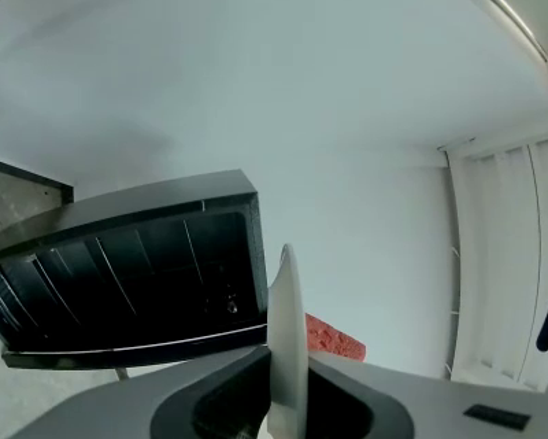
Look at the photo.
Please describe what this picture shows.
A gripper with dark fingers appears at the bottom of the view, with a pale upright object between them, a red item behind it, a dark open container on the left and a white slatted structure on the right.

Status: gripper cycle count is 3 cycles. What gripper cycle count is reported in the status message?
3 cycles

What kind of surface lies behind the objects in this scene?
The objects appear against a plain, pale, smooth surface.

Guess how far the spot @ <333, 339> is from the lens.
12.0 cm.

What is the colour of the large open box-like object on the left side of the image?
Black

